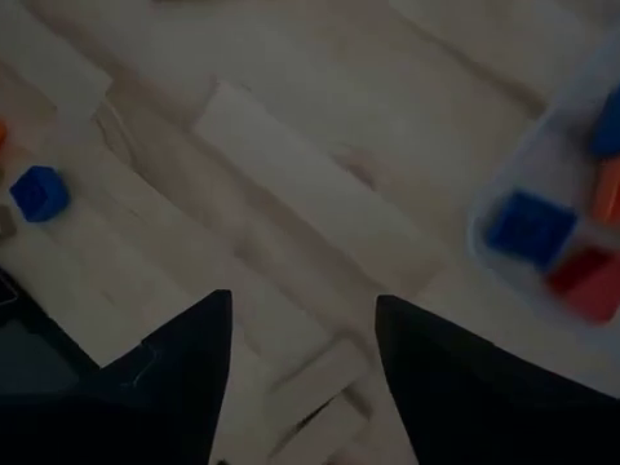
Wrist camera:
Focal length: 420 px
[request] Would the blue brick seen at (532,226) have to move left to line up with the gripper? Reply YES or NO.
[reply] YES
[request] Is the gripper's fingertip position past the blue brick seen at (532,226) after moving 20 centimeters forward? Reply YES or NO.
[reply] YES
